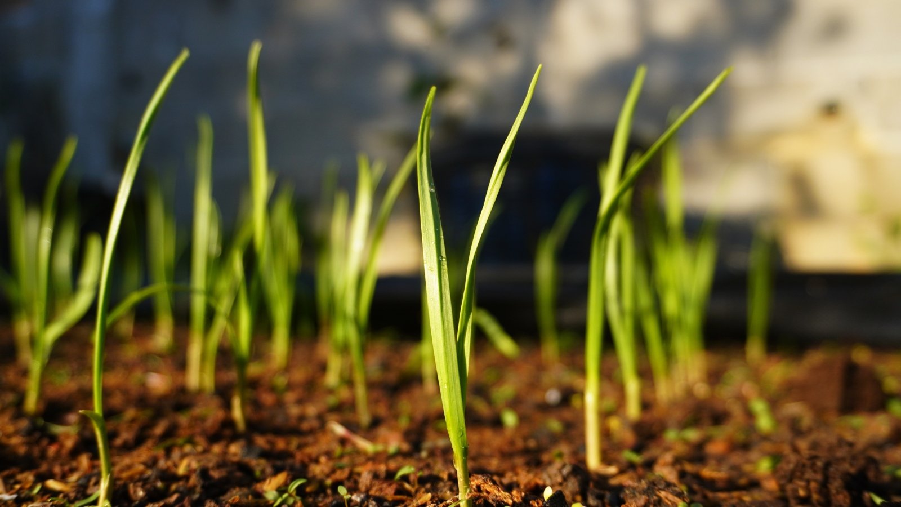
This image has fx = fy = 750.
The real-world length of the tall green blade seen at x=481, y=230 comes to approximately 88 mm.
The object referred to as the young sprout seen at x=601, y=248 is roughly 135 mm long.
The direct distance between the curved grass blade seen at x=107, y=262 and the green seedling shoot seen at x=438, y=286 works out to 97 mm.
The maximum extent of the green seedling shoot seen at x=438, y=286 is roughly 109 mm.
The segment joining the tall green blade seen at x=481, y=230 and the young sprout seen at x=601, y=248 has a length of 64 mm.
